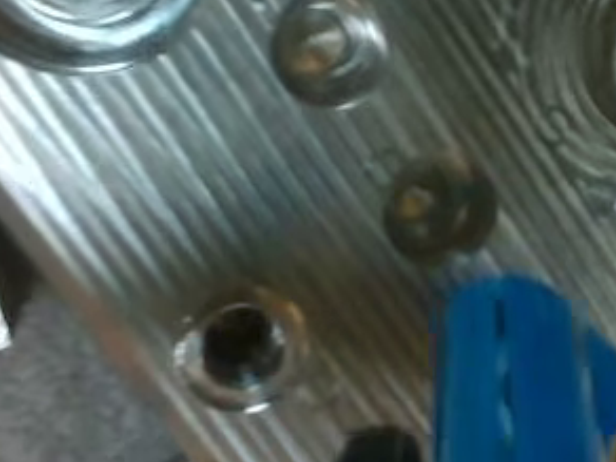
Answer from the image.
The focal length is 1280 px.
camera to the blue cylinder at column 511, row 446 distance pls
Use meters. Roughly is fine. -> Maybe 0.11 m.
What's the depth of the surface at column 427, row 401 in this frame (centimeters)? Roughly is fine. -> Its depth is about 20 cm.
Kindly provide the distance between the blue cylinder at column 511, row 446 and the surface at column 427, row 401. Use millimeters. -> They're about 93 mm apart.
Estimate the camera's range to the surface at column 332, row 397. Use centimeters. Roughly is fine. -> 20 cm from the camera.
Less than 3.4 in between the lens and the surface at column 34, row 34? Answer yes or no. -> no
